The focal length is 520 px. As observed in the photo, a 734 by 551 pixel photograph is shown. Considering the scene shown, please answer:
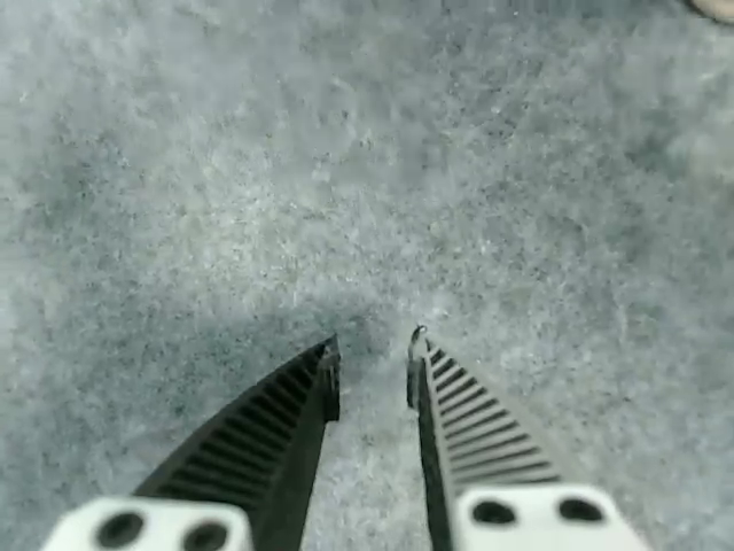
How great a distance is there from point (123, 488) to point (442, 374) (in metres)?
0.120

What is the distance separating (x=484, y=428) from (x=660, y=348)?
0.221 ft

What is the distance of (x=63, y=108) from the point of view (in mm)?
164

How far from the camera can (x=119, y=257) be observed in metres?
0.162

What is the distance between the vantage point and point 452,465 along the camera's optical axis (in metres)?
0.082

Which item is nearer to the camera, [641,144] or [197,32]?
[641,144]

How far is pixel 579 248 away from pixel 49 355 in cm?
16.5

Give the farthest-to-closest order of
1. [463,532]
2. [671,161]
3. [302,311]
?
[302,311] → [671,161] → [463,532]

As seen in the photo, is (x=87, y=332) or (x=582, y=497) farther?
(x=87, y=332)

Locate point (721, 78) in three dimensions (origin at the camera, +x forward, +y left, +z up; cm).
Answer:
(12.4, -8.6, 4.7)

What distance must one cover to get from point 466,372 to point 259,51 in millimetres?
107

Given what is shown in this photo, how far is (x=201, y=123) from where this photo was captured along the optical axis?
0.507 ft

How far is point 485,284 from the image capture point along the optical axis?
139mm

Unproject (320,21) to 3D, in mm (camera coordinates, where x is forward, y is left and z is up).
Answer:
(145, 13, 71)

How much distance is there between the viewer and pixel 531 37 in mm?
133

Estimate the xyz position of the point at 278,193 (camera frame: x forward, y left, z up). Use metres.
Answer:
(0.150, 0.026, 0.024)

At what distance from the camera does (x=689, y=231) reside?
0.128m

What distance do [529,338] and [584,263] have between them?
0.024m

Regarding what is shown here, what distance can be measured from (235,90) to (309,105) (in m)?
0.023

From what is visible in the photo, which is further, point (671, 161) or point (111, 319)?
point (111, 319)

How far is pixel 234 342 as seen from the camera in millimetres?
155

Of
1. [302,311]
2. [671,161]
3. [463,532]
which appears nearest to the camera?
[463,532]

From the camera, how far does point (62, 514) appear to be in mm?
171
